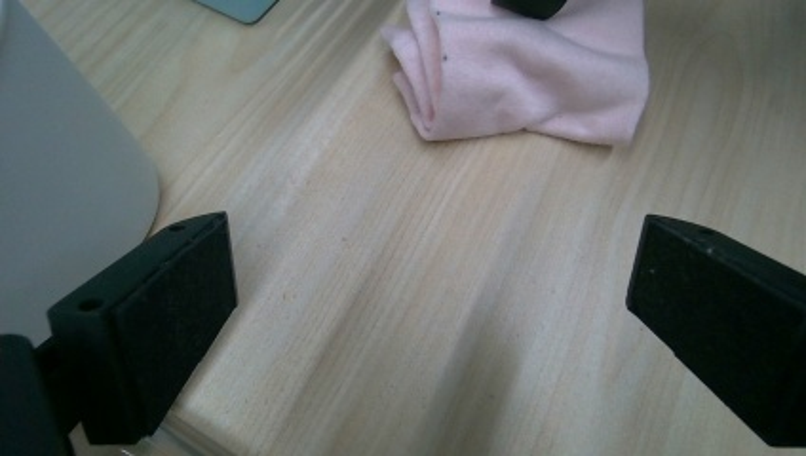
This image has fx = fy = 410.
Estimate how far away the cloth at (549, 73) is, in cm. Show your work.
Actual span ~ 9.8 cm
Opposite edges: (394, 73), (647, 73)
Span in pixels = 647 - 394 = 253 px
Depth = focal length * actual span / span in pixels = 410 * 9.8 / 253 = 15.9 cm
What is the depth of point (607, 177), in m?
0.161
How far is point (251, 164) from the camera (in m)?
0.155
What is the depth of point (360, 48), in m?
0.179
